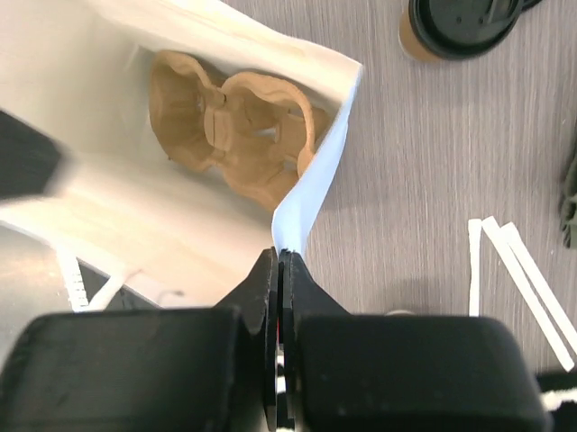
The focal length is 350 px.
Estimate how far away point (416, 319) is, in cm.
3.4
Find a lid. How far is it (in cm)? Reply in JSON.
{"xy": [457, 29], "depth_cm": 27.6}
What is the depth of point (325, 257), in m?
0.43
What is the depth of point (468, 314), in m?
0.45
